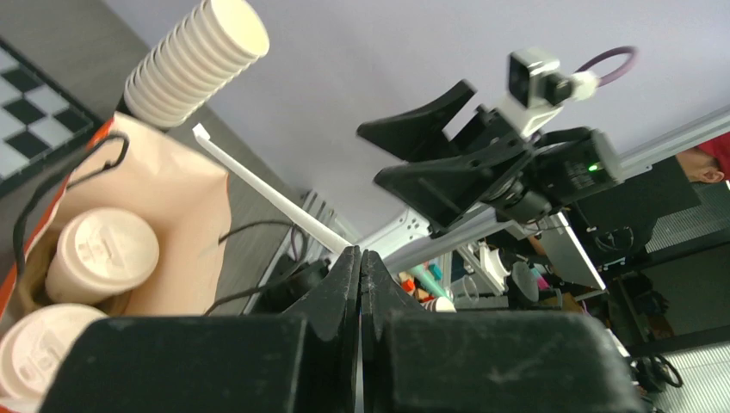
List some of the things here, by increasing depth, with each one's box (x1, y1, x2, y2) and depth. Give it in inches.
white lidded cup: [0, 304, 107, 399], 12.1 in
brown paper bag: [0, 114, 231, 316], 13.7 in
white lidded cup: [46, 207, 159, 304], 14.3 in
white paper cup stack: [124, 0, 269, 128], 17.0 in
black white checkered board: [0, 40, 101, 196], 19.2 in

